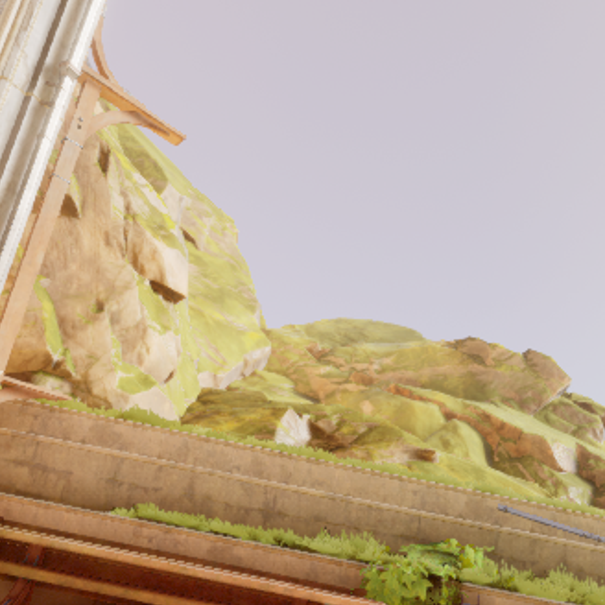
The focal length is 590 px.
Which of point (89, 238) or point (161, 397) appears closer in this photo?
point (161, 397)

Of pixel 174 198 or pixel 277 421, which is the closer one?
pixel 277 421

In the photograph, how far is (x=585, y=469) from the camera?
56.0 feet

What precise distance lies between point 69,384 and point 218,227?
12.7 metres

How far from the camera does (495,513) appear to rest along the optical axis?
9474mm

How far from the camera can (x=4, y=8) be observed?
9609mm

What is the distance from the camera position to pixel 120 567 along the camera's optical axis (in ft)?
27.6

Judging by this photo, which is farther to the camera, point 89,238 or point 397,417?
point 397,417

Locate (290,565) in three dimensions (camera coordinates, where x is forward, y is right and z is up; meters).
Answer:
(8.05, -0.17, -3.81)

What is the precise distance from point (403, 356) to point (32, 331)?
1370cm

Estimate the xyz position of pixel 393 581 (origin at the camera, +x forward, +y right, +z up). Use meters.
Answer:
(7.49, 1.25, -3.85)

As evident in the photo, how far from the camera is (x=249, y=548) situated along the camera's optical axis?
27.1ft

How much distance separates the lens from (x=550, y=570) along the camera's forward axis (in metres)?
9.08

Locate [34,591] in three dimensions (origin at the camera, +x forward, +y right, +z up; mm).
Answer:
(8549, -3954, -4302)

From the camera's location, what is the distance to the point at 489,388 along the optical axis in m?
21.1

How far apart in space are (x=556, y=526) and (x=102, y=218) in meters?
12.0

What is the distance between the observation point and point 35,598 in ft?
27.9

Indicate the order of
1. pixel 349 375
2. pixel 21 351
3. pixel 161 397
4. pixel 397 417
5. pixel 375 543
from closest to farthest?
pixel 375 543 < pixel 21 351 < pixel 161 397 < pixel 397 417 < pixel 349 375

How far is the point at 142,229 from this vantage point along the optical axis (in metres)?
15.5

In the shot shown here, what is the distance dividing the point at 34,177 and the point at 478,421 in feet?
45.8

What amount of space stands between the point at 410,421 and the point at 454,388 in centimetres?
427

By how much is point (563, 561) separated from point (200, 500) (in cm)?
631

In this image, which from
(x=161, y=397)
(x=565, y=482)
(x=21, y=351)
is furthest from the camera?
(x=565, y=482)
